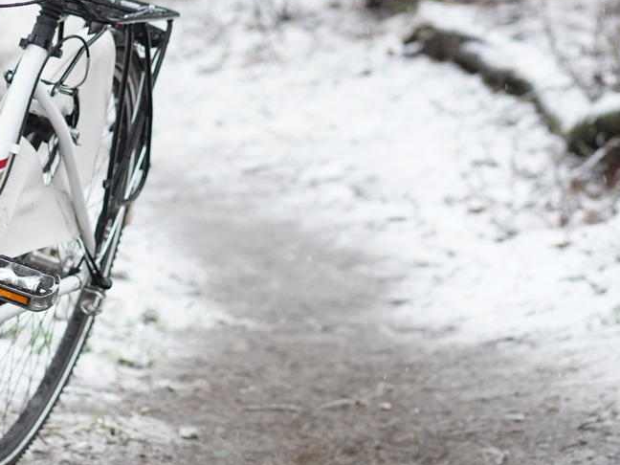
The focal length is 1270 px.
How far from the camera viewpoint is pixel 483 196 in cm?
611

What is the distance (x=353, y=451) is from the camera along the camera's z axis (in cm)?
376

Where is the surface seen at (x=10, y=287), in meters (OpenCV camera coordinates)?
(-0.64, 0.12, 2.67)

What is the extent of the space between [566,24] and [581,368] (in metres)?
3.99

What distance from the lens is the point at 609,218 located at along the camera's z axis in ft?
18.4

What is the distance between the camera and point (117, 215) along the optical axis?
3.42 metres

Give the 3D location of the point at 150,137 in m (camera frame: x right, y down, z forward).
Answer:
(-0.44, -0.26, 3.45)

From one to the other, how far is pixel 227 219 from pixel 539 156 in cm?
157

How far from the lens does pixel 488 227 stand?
586cm

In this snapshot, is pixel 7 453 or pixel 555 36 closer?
pixel 7 453

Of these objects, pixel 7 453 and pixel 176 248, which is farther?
pixel 176 248

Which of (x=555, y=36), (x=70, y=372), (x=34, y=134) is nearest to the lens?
(x=34, y=134)

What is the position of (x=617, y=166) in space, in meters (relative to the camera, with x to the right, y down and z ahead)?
(1.35, -0.30, 5.95)

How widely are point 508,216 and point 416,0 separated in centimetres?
438

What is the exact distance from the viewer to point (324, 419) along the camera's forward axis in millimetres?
4006

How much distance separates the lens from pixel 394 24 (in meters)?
9.81

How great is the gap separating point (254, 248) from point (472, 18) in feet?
11.5

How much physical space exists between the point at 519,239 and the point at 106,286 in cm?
270

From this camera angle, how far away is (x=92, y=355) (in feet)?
14.1

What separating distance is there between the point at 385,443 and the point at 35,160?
1.49 metres

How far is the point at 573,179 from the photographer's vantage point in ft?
19.3

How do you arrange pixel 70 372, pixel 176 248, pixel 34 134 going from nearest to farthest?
pixel 34 134, pixel 70 372, pixel 176 248

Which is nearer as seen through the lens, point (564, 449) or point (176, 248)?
point (564, 449)
